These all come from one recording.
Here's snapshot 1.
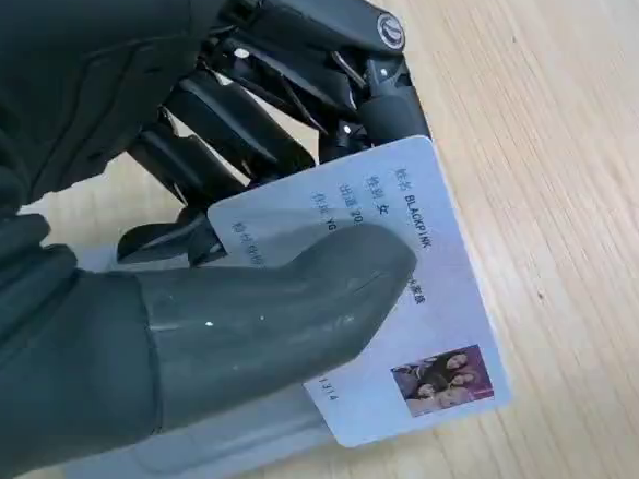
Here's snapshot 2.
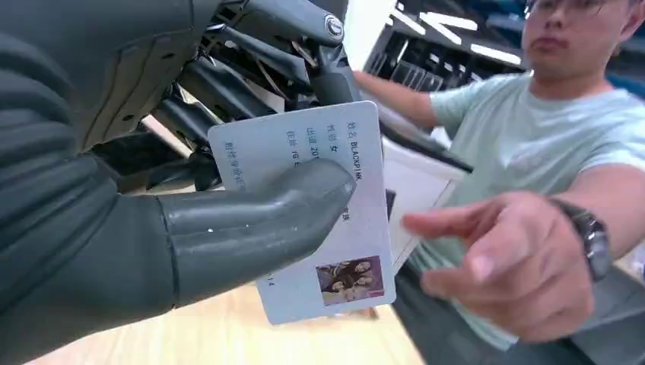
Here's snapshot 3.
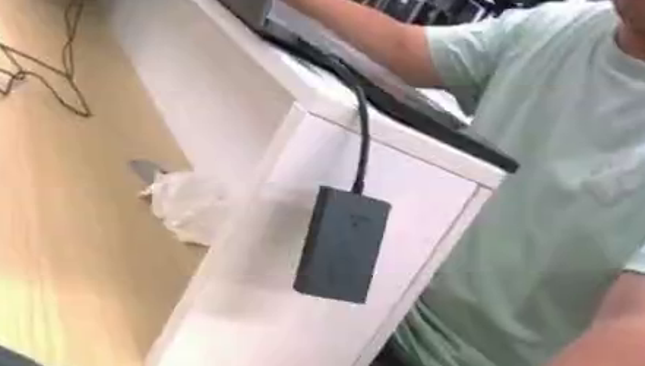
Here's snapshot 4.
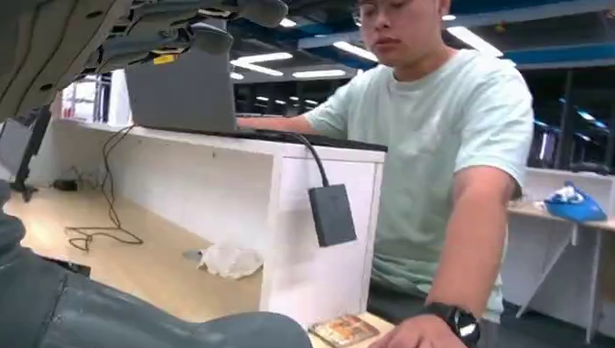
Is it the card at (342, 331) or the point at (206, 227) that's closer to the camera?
the card at (342, 331)

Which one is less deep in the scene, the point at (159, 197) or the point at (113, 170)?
the point at (159, 197)

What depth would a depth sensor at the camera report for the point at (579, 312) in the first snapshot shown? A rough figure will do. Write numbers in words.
one hundred ninety-six millimetres

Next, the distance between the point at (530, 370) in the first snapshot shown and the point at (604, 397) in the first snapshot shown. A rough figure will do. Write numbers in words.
thirty-four millimetres

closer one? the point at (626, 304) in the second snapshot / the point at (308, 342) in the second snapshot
the point at (308, 342) in the second snapshot

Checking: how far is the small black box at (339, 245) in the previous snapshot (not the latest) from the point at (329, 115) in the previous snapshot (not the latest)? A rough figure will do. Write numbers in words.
eighty-one millimetres

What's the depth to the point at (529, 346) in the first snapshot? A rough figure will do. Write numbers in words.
one hundred eighty-eight millimetres

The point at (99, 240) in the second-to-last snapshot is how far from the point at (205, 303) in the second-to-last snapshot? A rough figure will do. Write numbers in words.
one hundred eighty-three millimetres

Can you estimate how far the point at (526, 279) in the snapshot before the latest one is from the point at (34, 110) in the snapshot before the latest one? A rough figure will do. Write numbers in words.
five hundred ninety-three millimetres

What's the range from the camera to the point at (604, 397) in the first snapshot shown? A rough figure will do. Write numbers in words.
one hundred eighty-two millimetres

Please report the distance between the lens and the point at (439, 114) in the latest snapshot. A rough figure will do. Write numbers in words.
seven hundred fifty-eight millimetres

